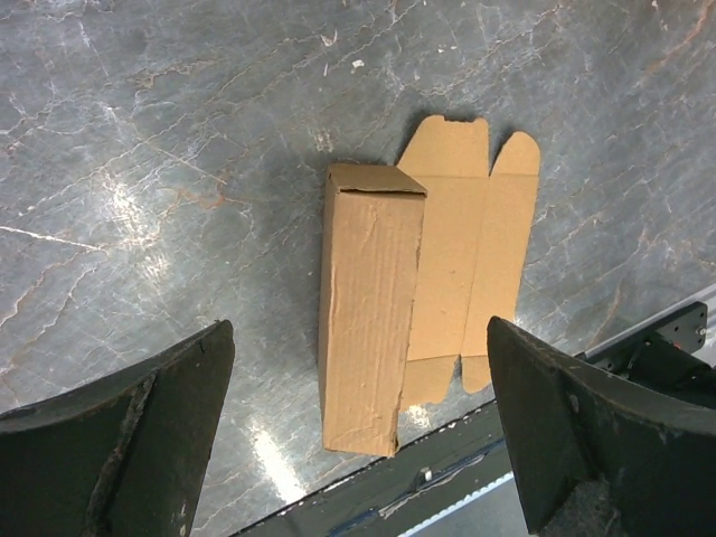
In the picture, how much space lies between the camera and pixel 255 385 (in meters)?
0.364

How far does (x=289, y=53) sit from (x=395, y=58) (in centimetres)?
7.5

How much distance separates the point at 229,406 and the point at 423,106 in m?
0.285

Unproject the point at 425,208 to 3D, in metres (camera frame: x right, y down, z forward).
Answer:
(0.049, -0.049, 0.357)

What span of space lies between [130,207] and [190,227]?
0.039m

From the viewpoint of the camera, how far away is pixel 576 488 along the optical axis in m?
0.087

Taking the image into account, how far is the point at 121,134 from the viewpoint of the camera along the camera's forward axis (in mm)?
270

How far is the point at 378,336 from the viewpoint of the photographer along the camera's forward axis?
0.265 meters

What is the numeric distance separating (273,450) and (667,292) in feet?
1.530

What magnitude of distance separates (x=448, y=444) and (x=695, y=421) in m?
0.438

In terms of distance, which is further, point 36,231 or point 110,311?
point 110,311

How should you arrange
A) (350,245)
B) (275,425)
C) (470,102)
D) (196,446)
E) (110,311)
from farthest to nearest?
(275,425) → (470,102) → (110,311) → (350,245) → (196,446)

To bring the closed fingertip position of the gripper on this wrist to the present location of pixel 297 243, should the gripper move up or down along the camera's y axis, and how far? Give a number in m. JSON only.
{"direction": "up", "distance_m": 0.039}

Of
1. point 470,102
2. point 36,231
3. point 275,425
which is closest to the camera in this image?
point 36,231

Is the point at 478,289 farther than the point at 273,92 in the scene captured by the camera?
Yes

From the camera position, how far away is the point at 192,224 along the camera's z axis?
11.91 inches

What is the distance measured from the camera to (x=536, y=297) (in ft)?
1.427

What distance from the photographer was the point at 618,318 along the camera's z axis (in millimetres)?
489

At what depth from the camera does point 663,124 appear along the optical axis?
16.24 inches

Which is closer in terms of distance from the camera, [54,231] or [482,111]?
[54,231]

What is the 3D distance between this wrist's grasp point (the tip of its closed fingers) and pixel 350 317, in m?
0.113

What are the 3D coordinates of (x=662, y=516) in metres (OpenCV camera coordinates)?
(0.045, 0.037, 0.065)

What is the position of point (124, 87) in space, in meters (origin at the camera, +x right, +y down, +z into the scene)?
(-0.145, -0.110, 0.262)

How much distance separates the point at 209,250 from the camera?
1.025ft

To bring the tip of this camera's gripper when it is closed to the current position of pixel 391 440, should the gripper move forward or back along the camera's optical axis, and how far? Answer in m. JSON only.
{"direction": "forward", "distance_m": 0.139}

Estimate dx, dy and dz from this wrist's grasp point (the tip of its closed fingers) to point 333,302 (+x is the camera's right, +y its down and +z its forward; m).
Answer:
(-0.016, 0.000, 0.110)

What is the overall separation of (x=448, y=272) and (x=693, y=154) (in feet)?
0.951
